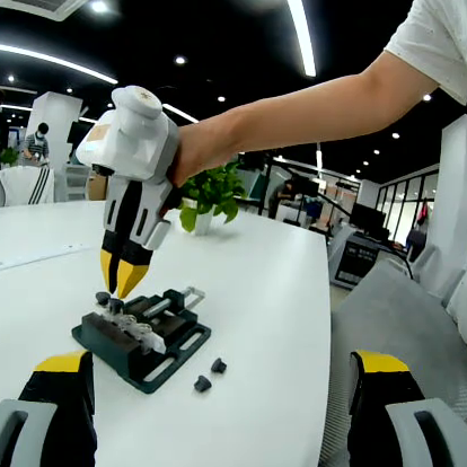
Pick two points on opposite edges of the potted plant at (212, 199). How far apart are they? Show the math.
True size ~ 24.9 cm
Endpoints: (180, 210), (244, 189)
Apparent size = sqrt((244 - 180)**2 + (210 - 189)**2) = 67 px
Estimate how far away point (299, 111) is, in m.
0.21
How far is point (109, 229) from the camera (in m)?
0.24
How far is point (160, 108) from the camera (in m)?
0.16
